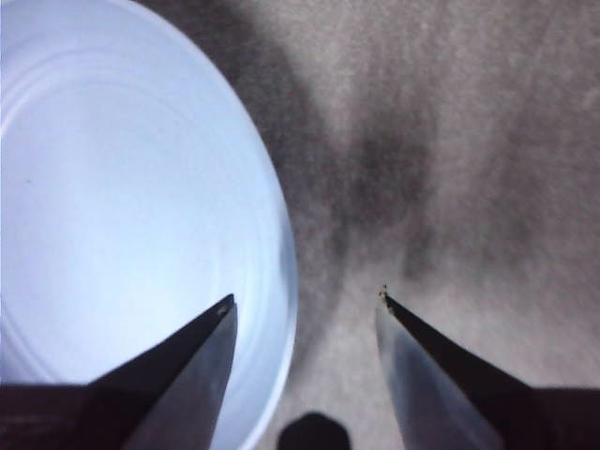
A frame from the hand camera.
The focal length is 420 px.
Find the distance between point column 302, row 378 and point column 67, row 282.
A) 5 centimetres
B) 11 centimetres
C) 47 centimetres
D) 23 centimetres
B
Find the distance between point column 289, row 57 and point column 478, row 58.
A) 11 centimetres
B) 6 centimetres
B
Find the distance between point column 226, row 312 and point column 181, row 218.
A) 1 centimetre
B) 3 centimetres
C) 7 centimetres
C
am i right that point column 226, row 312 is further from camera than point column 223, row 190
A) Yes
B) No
B
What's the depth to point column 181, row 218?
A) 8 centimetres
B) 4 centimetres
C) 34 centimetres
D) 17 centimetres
D
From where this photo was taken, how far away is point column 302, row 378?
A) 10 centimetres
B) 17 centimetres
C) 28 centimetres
B
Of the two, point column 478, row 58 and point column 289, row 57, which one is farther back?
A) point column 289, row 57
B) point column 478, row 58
A
